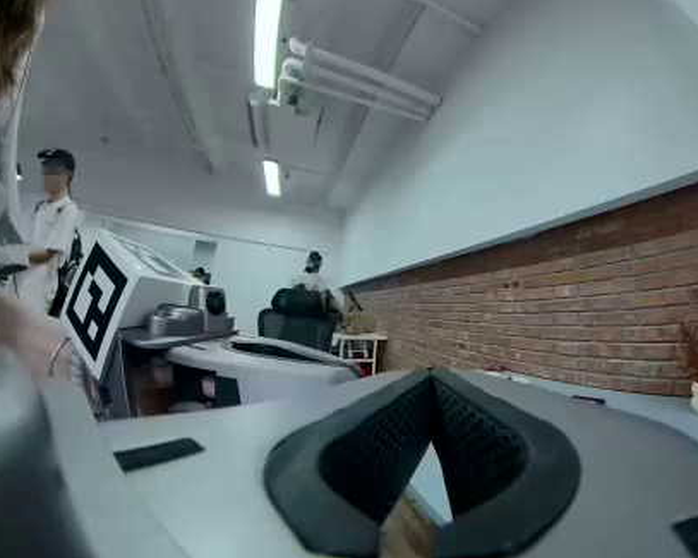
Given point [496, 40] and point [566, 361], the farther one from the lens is point [496, 40].
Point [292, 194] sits 523.6 cm from the camera.
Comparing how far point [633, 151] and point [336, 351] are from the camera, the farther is point [336, 351].
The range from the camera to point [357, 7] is 147.2 cm.
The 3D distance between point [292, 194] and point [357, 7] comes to 394.5 cm.
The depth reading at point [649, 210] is 46.2 cm.
